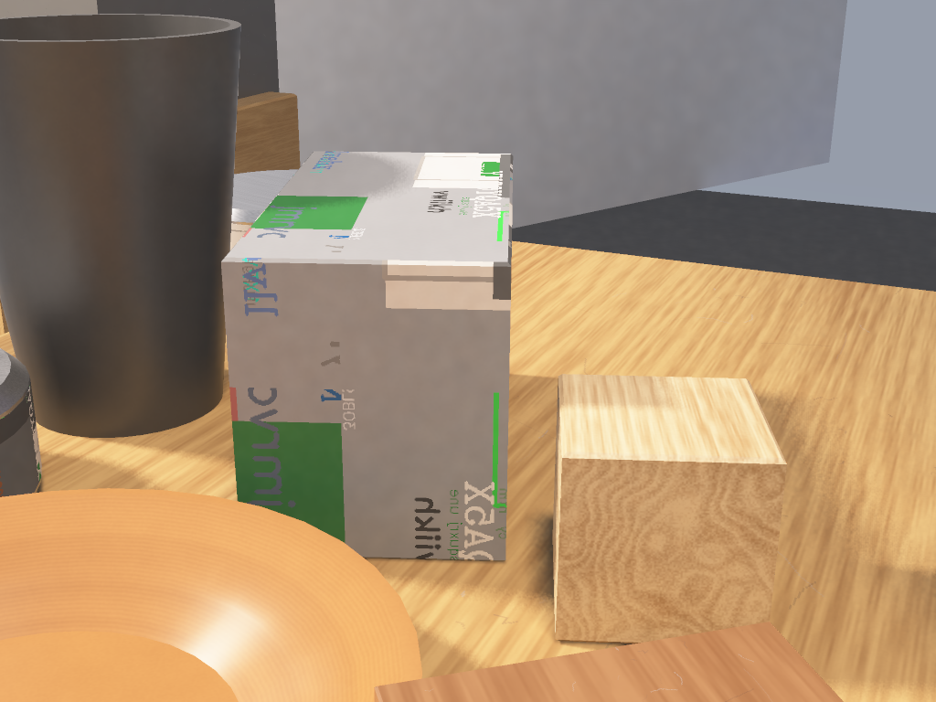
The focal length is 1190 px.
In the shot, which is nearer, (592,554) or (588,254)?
(592,554)

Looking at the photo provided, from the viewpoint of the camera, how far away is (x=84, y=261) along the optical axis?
0.321 m

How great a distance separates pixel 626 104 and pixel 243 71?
271.7 centimetres

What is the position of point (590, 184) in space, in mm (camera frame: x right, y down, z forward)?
(457, -625, 4457)

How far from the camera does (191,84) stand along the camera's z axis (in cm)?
31.6

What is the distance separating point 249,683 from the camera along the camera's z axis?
0.228 m

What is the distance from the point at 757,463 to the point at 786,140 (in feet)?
17.042

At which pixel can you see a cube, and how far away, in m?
[663,507], 0.238 m

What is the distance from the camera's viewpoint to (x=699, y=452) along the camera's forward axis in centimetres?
23.6

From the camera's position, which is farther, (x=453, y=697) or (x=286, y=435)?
(x=286, y=435)

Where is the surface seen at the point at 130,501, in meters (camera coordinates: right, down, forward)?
(-0.076, 0.034, 0.267)

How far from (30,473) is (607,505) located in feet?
0.498

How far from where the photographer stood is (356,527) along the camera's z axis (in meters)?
0.279

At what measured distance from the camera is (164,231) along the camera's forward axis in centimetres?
32.6

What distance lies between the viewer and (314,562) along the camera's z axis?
0.804 ft

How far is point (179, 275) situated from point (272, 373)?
0.270ft

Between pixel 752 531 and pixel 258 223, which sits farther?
pixel 258 223

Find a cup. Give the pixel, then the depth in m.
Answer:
(117,214), 0.318 m

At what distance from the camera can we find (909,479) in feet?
1.064
